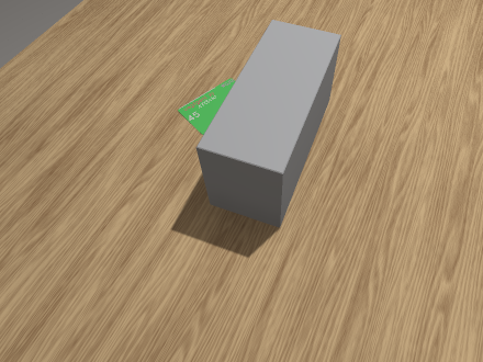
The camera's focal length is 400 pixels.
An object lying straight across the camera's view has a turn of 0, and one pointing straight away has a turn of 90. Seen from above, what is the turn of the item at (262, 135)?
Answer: 67°.
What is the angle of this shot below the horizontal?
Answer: 57°.
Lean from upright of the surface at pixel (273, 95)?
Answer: 90°.
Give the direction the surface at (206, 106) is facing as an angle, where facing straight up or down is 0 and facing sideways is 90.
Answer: 0°.
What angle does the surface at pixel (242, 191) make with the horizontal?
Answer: 90°.
